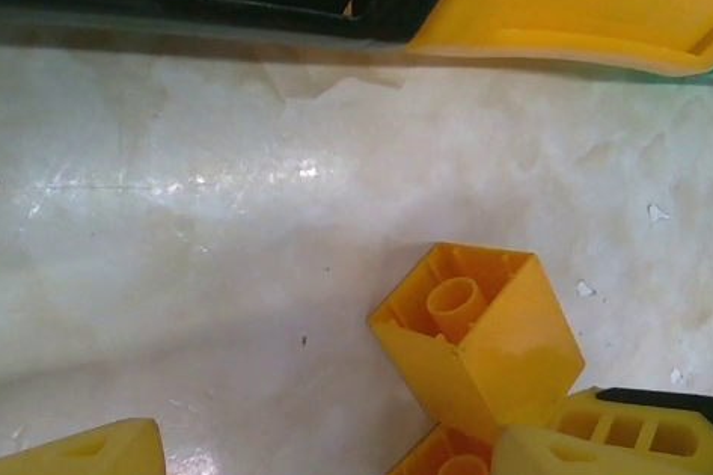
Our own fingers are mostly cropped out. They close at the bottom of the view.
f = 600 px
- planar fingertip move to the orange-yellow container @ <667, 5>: 3.3 inches to the right, 2.3 inches up
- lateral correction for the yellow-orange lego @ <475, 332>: Right
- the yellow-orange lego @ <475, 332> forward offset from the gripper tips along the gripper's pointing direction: 1.5 inches
